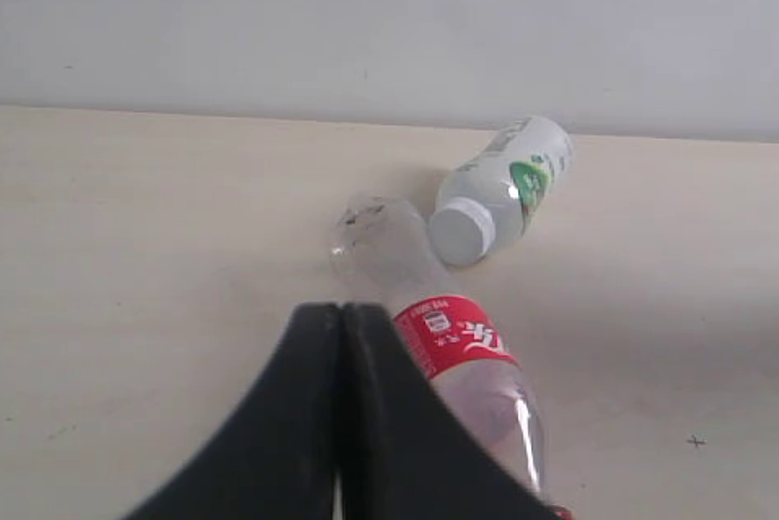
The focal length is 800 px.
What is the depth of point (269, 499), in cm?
6.9
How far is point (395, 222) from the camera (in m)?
0.555
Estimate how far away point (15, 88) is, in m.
0.675
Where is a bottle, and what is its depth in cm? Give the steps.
Pixel: (489, 201)
Edge pixels: (473, 160), (528, 224)
Size in the image = sqrt((528 - 473)^2 + (224 - 160)^2) = 84 px
True size ≈ 5.7 cm
Depth = focal length * true size / size in the image = 800 * 5.7 / 84 = 54.3 cm
